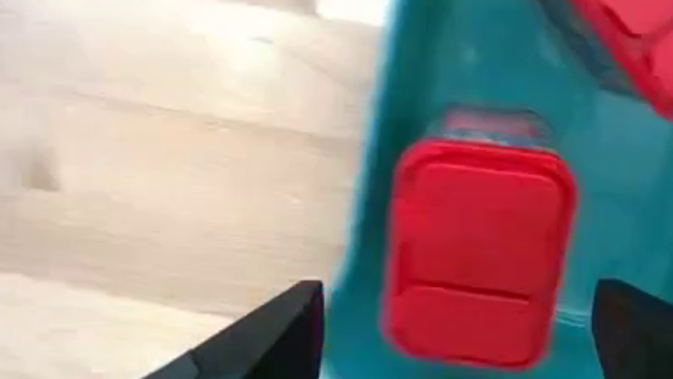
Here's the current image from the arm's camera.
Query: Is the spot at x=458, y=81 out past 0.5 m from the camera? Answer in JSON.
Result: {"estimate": false}
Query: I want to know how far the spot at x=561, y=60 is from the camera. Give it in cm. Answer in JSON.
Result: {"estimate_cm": 20.9}
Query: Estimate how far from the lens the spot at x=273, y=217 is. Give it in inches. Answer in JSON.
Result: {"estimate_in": 10.2}
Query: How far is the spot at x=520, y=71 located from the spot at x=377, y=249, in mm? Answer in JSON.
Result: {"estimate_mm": 87}
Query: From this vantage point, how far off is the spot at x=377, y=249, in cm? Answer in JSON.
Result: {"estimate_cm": 20.5}
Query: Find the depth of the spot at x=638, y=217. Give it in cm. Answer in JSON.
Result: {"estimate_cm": 21.4}
